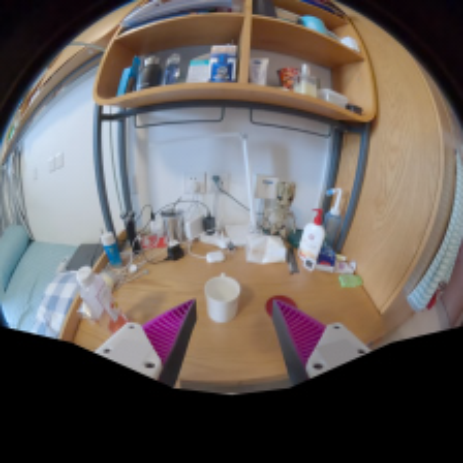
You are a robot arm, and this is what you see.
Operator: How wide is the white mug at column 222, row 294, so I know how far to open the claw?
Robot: 6.8cm
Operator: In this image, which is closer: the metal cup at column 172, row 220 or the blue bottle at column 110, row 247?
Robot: The blue bottle
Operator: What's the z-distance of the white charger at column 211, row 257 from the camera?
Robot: 57.4cm
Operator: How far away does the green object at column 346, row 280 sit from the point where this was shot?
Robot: 48.9cm
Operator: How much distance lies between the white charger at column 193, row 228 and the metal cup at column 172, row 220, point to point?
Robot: 7.9cm
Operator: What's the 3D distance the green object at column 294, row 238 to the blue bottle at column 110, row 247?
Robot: 64.7cm
